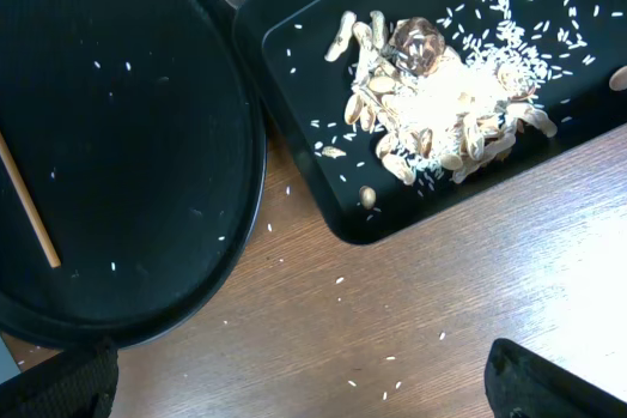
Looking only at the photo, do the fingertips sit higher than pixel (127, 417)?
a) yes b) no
a) yes
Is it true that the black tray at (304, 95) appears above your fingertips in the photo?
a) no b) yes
b) yes
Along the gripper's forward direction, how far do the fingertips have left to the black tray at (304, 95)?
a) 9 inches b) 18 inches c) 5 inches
a) 9 inches
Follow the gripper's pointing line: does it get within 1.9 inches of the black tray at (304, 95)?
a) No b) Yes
b) Yes
